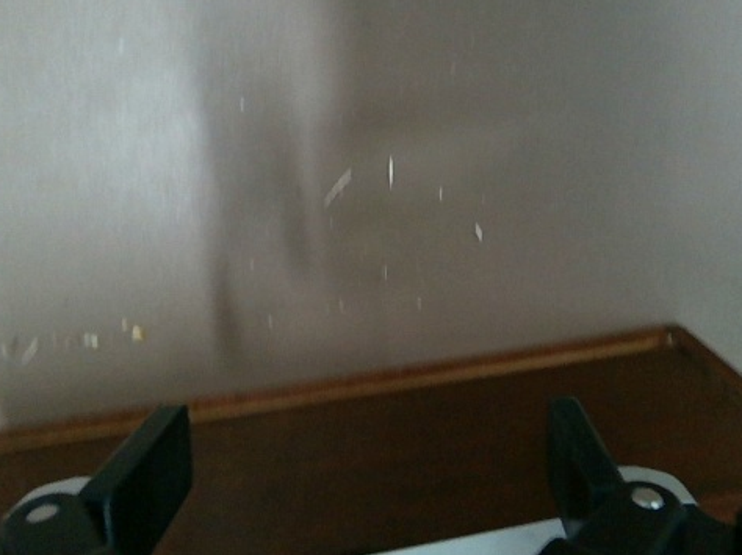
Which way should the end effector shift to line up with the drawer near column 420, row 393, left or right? right
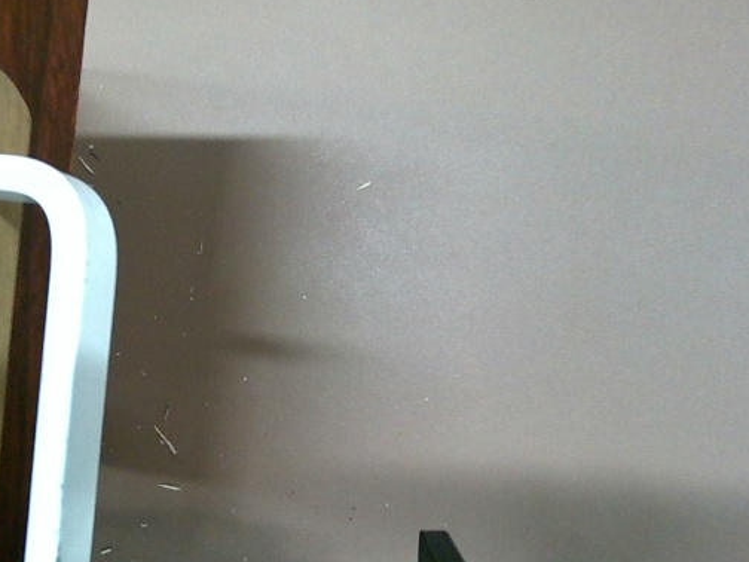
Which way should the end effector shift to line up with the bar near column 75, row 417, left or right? left
